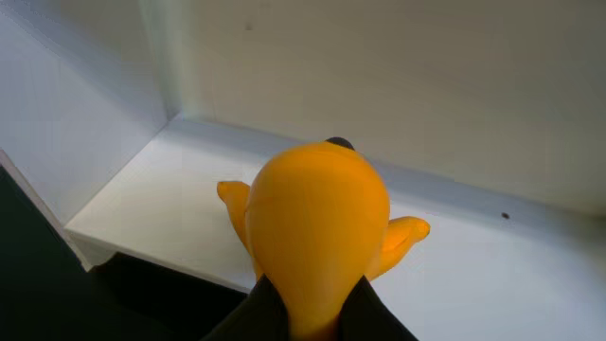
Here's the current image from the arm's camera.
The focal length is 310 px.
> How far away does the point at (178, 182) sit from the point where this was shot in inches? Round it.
13 in
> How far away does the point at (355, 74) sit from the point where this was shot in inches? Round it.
12 in
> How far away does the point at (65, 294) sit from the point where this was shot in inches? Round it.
12 in
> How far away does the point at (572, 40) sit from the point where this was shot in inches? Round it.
9 in
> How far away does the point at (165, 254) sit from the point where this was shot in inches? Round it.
10 in
